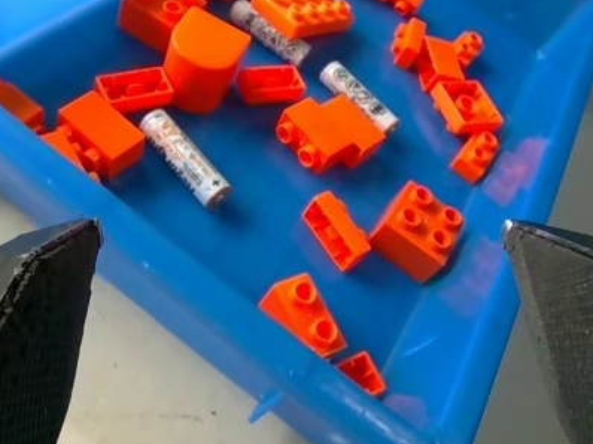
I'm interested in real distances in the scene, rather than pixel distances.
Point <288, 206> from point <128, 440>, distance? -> About 110 mm apart.
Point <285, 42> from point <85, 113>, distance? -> About 112 mm apart.
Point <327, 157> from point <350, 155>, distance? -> About 19 mm apart.
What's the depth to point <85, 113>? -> Roughly 212 mm from the viewpoint.
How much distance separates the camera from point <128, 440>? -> Roughly 177 mm.
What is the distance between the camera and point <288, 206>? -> 244 mm from the camera.
